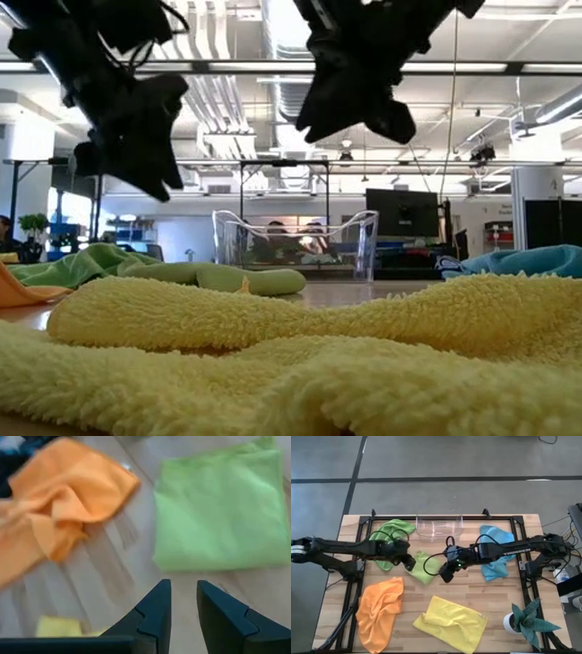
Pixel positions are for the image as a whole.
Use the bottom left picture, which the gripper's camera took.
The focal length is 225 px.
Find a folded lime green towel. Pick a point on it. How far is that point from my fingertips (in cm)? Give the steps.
Where the fingertips would meet: at (189, 589), depth ≈ 10.9 cm
Folded lime green towel: at (223, 511), depth ≈ 26.8 cm
Ahead = object depth - fingertip depth = 26.8 - 10.9 = 15.9 cm
Right of the fingertips ≈ 5.6 cm
Down from the fingertips ≈ -6.6 cm
Total distance = √(ahead² + right² + down²) = √(15.9² + 5.6² + (-6.6)²) = 18.1 cm
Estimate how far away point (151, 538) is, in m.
0.30
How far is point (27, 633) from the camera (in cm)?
34.9
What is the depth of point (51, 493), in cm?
36.5
